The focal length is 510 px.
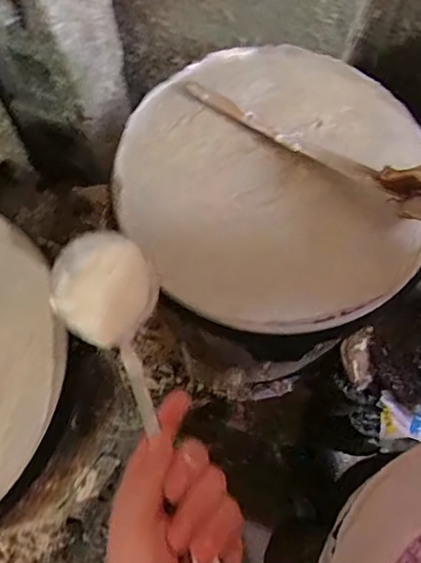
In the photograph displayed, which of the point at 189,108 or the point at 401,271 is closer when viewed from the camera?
the point at 401,271

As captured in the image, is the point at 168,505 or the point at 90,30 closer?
the point at 168,505

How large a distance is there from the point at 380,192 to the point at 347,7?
562 mm

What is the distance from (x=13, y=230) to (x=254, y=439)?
33.50 inches

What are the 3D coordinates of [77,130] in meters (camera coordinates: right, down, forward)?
(-0.308, -0.349, 1.190)

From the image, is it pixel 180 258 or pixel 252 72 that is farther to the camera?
pixel 252 72

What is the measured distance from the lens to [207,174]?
603mm

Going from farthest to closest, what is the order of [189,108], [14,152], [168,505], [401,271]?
[14,152], [189,108], [401,271], [168,505]

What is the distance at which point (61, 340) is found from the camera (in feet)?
1.722

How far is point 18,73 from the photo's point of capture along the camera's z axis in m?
1.064

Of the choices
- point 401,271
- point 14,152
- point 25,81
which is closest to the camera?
point 401,271

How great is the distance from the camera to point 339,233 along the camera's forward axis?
560mm

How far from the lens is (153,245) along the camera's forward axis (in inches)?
22.75

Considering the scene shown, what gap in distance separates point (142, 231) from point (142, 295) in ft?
0.451

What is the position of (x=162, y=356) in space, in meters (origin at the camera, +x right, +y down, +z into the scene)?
(-0.093, 0.147, 1.012)

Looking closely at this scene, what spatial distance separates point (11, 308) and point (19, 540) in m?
0.562

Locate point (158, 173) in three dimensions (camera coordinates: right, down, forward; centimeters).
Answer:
(-6.1, -12.8, 60.6)

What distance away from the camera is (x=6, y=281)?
55.7 cm

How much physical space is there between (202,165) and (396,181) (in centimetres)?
22.0

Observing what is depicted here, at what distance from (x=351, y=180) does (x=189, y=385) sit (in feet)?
1.899

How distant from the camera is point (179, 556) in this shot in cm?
28.8

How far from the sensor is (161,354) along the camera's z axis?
101.3 cm

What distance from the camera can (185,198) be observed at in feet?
1.949
